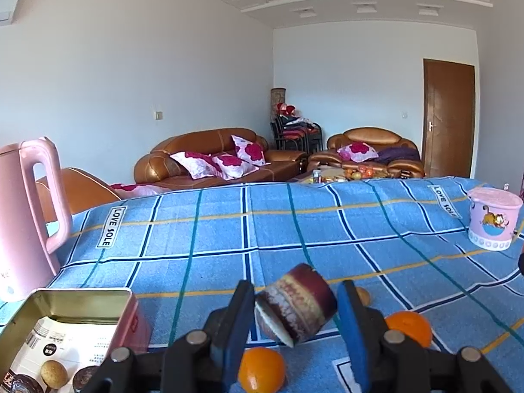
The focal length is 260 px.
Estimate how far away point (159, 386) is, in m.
0.062
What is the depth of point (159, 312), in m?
0.237
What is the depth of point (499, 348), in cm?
16.8
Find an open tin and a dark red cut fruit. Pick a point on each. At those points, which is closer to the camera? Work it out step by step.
Open tin: at (87, 297), depth: about 19.3 cm
Dark red cut fruit: at (299, 307), depth: about 11.2 cm
Compare the depths: 11.2 < 19.3
Answer: dark red cut fruit
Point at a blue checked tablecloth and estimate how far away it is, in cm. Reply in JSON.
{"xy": [225, 236], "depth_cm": 37.1}
